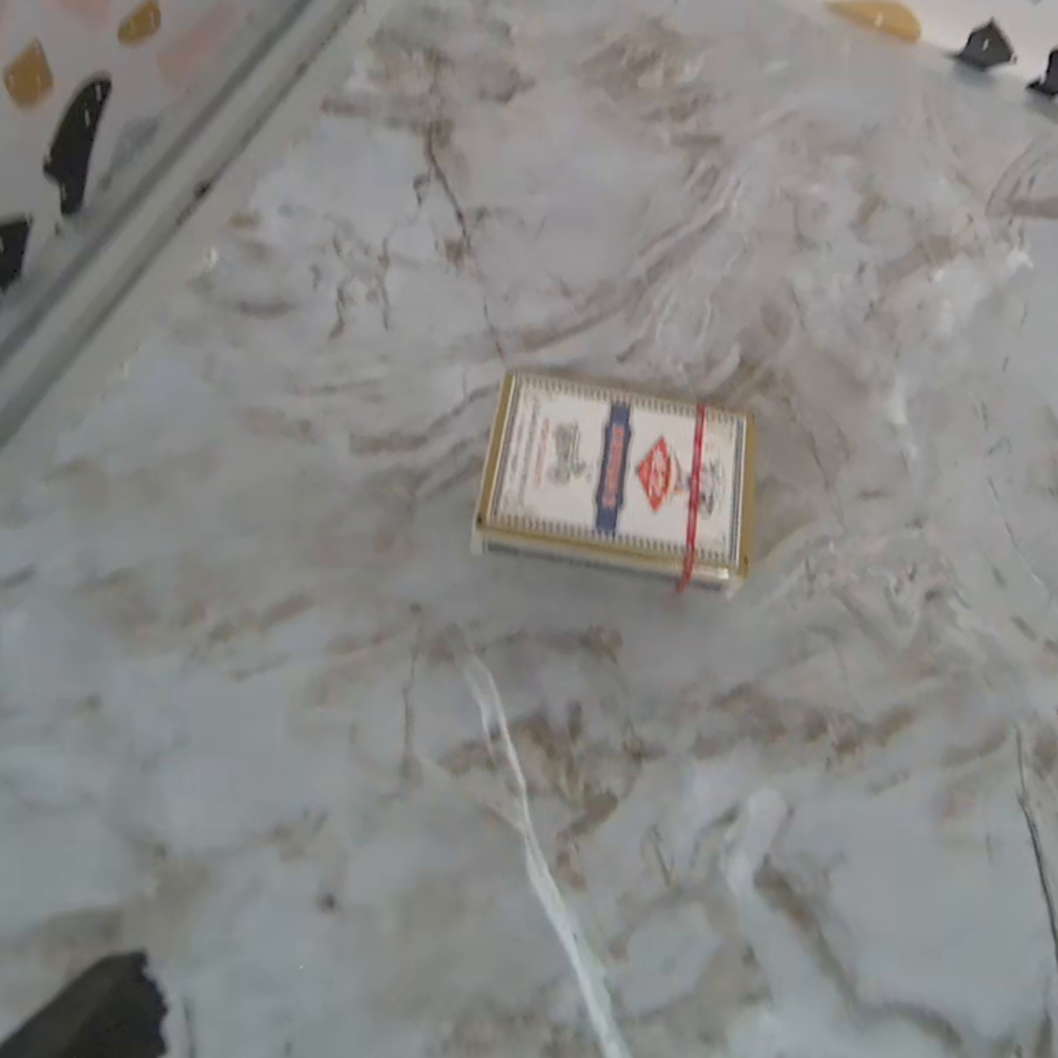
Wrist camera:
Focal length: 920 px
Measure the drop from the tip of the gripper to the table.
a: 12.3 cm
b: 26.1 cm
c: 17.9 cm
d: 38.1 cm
c: 17.9 cm
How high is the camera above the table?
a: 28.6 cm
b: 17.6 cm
a: 28.6 cm
